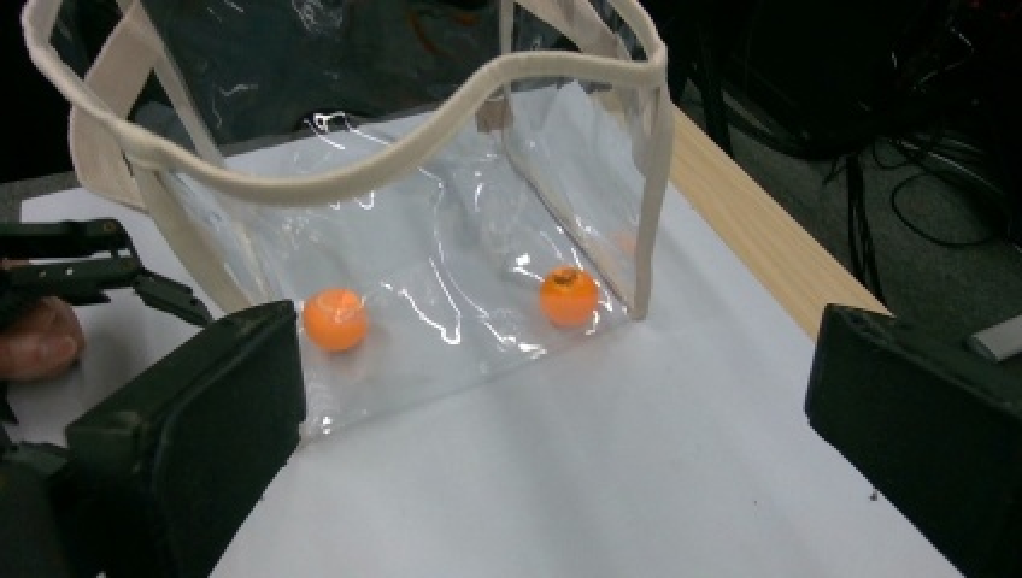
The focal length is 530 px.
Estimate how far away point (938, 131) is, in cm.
154.5
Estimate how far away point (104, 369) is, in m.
0.331
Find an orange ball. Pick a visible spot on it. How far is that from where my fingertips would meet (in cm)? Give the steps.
Where the fingertips would meet: at (551, 318), depth: about 11.2 cm
Orange ball: at (336, 319), depth: about 33.9 cm
Forward = object depth - fingertip depth = 33.9 - 11.2 = 22.7 cm
Right of the fingertips: about -12.1 cm
Down from the fingertips: about 1.3 cm
Total distance = sqrt(forward^2 + right^2 + down^2) = sqrt(22.7^2 + (-12.1)^2 + 1.3^2) = 25.8 cm
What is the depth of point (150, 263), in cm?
38.1
